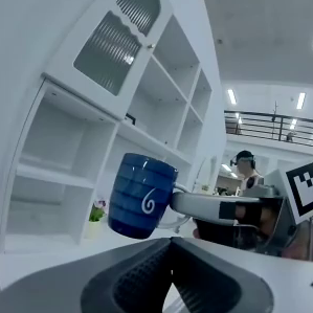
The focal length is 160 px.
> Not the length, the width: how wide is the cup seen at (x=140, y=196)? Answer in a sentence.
My estimate is 72mm.
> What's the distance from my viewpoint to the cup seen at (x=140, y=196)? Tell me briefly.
173mm, roughly.
